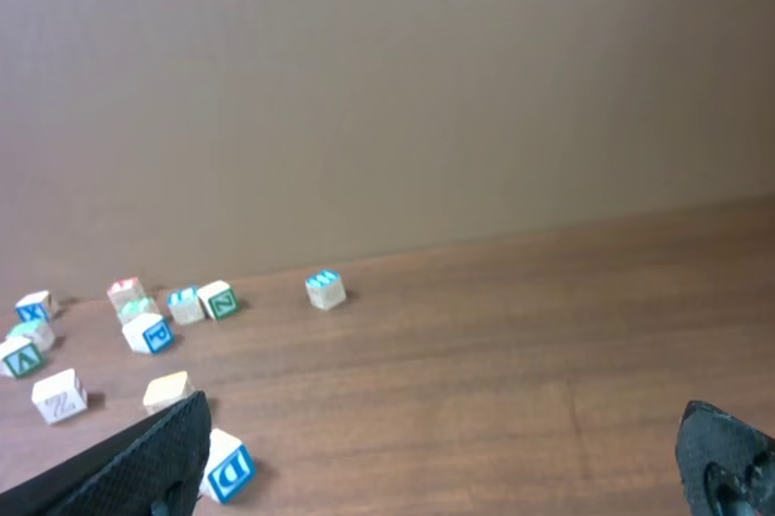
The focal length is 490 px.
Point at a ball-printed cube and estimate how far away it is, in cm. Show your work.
Position in the image: (57, 395)
Edges: (51, 378), (67, 418)
Apparent size = √((67 - 51)² + (418 - 378)²) = 43 px
True size ≈ 3.8 cm
Depth = focal length · true size / apparent size = 490 · 3.8 / 43 = 43.3 cm
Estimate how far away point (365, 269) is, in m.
0.60
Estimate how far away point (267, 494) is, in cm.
31.8
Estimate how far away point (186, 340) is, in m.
0.51
